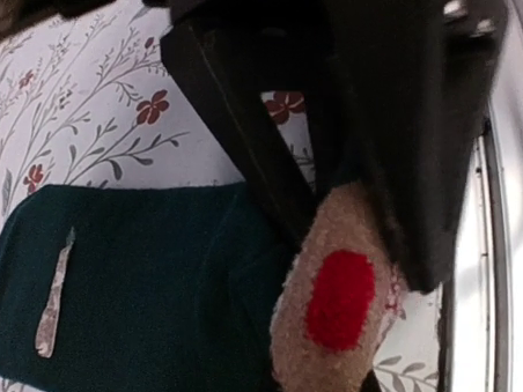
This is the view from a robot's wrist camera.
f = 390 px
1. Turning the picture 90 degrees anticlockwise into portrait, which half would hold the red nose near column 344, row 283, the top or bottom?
top
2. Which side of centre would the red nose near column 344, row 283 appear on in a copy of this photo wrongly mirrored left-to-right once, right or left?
left
